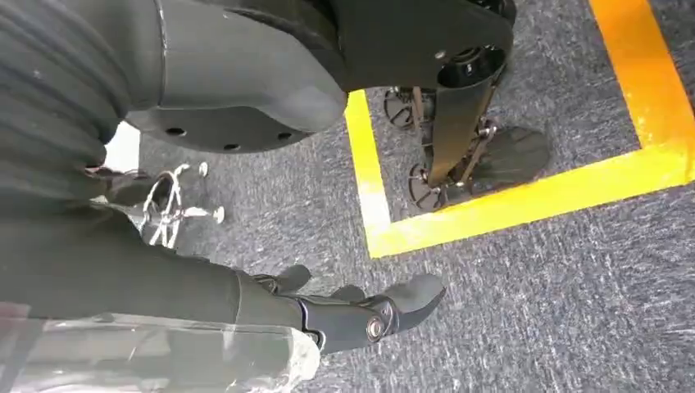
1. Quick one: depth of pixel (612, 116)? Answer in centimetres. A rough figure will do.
50 centimetres
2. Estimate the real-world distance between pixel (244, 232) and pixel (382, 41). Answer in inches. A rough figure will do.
31 inches
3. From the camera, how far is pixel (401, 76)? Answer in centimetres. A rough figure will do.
24 centimetres
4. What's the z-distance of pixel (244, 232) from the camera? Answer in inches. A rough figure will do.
36 inches
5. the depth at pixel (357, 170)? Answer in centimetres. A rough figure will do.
75 centimetres
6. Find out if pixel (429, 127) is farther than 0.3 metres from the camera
yes
